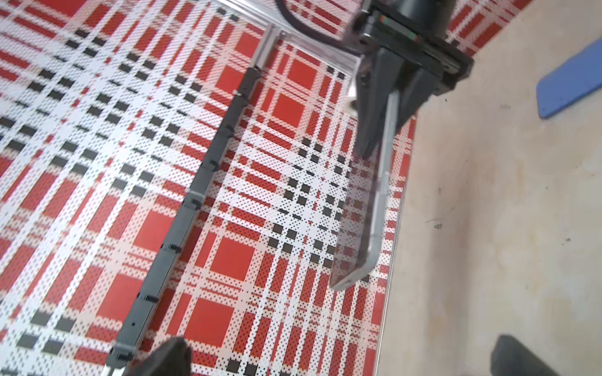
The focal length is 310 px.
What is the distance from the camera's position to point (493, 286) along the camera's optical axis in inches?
15.93

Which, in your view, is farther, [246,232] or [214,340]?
[246,232]

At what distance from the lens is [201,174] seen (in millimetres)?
647

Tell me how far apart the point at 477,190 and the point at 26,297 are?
29.37 inches

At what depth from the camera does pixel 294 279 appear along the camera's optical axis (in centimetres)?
69.0

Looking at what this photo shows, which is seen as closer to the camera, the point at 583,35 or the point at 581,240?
the point at 581,240

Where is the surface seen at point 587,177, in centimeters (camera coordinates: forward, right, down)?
(32.0, 33.1, -1.1)

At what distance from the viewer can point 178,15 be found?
0.78 meters

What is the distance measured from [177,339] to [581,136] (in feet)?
1.52

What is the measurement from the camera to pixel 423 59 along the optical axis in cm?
21.9

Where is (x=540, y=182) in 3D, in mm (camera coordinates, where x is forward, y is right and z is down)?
(379, 321, -6)

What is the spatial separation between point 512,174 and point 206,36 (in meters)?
0.73

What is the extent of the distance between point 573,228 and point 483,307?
0.15m

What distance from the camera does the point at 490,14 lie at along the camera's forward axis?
0.62m

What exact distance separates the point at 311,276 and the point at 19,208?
0.53 metres

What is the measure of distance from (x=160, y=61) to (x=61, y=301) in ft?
1.55

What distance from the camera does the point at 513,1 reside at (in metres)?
0.58

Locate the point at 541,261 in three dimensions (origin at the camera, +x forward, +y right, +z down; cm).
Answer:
(34.5, 29.2, 8.4)

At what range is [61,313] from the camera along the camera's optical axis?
56.3 centimetres

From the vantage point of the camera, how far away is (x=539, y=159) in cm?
39.3

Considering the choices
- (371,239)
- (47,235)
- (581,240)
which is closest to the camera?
(371,239)

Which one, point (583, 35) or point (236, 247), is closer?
point (583, 35)

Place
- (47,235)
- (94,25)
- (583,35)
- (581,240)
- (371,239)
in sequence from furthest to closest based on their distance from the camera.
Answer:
(94,25)
(47,235)
(583,35)
(581,240)
(371,239)
